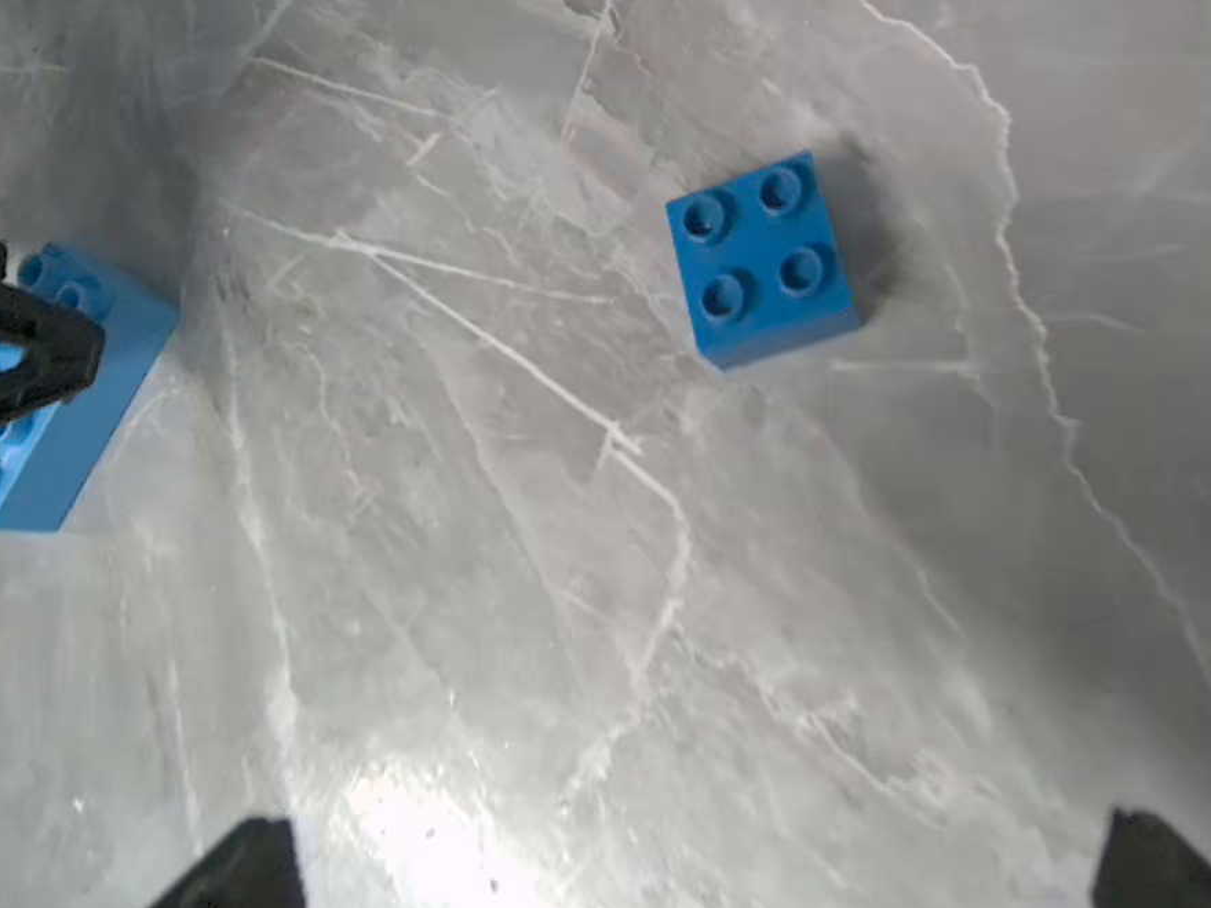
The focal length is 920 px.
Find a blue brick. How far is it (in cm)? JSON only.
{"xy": [769, 296], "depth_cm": 18.0}
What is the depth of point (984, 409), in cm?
18.4
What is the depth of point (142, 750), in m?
0.223
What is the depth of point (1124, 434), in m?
0.175
